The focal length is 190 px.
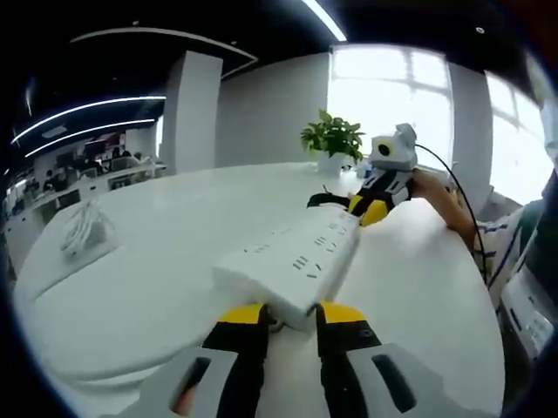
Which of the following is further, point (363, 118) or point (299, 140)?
point (299, 140)

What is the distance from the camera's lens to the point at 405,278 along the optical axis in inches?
6.70

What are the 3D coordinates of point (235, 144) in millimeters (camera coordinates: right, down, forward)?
(-971, -1395, 3154)

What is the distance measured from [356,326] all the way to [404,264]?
0.165 metres

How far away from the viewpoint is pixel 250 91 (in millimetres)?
2631

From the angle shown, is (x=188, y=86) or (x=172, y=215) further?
(x=188, y=86)

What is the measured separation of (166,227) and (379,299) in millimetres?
312

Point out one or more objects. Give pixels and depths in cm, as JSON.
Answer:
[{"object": "long white power strip", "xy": [300, 257], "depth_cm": 15.0}, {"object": "potted green plant", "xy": [331, 140], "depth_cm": 87.8}, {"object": "round white desk", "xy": [157, 287], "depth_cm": 13.6}]

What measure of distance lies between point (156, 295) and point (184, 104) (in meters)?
2.827

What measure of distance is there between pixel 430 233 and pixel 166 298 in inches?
16.65

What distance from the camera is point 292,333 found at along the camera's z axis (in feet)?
0.376

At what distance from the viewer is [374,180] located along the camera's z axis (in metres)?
0.308

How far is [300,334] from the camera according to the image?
113 mm

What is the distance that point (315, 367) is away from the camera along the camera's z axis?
0.288 ft

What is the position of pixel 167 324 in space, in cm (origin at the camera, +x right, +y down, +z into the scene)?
(-9.3, 8.1, 10.3)

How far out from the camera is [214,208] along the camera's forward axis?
0.352 metres

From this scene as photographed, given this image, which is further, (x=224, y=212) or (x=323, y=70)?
(x=323, y=70)

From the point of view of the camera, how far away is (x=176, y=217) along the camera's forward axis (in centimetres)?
30.1
